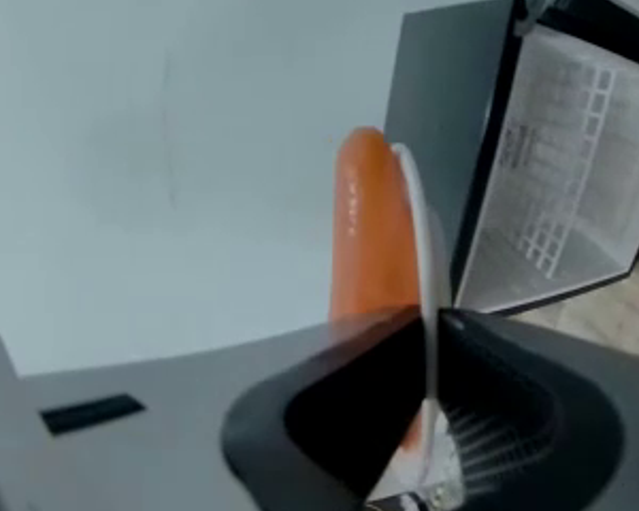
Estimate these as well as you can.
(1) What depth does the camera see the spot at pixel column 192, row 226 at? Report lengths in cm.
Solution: 68.1 cm
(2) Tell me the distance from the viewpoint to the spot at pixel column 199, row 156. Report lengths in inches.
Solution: 23.6 in
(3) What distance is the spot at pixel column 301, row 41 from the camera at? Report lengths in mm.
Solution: 487 mm
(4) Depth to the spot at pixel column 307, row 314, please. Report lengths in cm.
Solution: 84.1 cm
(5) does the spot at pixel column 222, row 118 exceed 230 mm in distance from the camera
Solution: yes
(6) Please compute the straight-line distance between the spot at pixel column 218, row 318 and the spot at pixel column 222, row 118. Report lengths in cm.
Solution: 46.5 cm
